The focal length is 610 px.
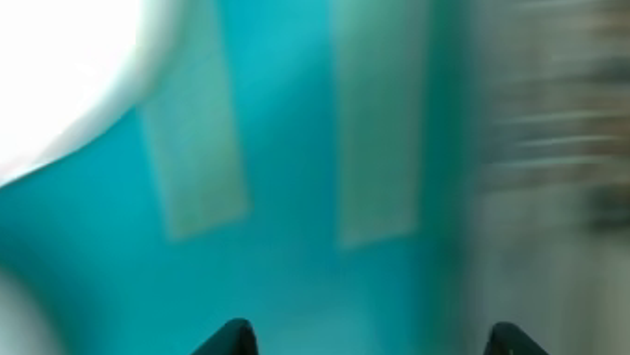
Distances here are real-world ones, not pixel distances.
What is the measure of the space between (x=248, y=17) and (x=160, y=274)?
120mm

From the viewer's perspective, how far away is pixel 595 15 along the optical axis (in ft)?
0.786

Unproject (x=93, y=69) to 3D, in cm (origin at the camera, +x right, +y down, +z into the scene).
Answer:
(-9.2, -4.6, 25.9)

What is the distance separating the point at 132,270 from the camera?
0.917 feet

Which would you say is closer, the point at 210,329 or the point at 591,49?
the point at 591,49

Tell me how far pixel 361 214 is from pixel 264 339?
0.236 ft

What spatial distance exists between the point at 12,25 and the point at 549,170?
0.236 metres

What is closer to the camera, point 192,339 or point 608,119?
point 608,119

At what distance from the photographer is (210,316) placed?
0.280 m

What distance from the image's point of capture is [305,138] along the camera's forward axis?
26.4cm

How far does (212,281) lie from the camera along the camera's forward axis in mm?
277

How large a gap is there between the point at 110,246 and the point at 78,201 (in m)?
0.024

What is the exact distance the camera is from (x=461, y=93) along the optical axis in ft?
0.836

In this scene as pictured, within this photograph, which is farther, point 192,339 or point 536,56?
point 192,339

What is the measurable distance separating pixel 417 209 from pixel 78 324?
160mm

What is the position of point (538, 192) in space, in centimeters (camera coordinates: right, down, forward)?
(9.7, 0.6, 25.5)

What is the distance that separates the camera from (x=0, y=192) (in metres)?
0.278

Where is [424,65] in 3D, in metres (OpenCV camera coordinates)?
(0.047, -0.048, 0.254)

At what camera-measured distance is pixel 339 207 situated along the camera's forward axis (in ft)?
0.878

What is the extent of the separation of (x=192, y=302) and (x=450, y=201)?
0.406 ft

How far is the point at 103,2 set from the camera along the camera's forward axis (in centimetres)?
25.5
